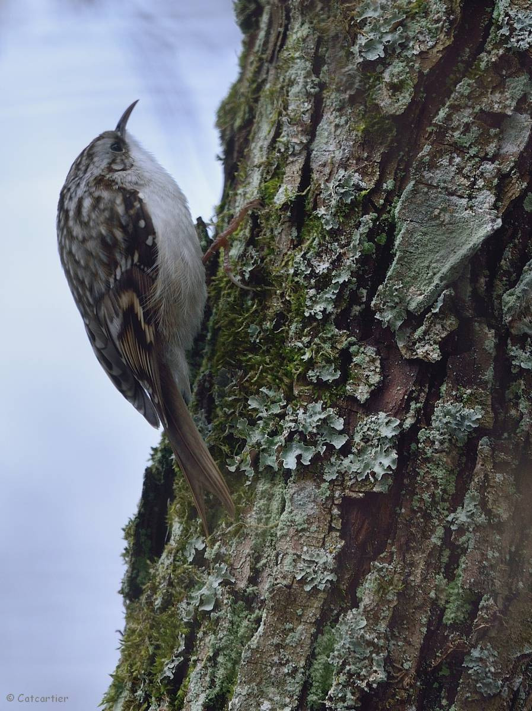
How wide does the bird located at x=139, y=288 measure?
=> Approximately 34 millimeters.
